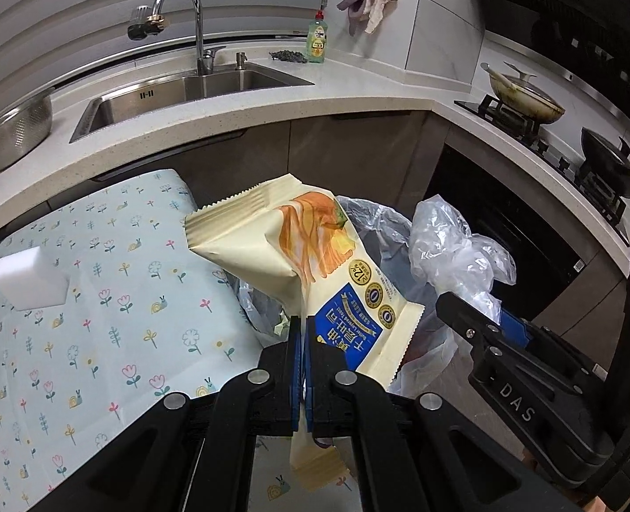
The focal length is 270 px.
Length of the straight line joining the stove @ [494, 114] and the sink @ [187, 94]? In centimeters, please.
around 105.9 cm
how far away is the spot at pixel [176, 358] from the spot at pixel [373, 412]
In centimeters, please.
around 19.5 cm
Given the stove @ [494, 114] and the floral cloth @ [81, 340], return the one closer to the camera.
the floral cloth
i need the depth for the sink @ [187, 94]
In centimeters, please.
around 70.4 cm
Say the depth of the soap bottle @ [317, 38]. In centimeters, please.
around 75.9 cm
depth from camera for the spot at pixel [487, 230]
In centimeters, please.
around 75.0 cm
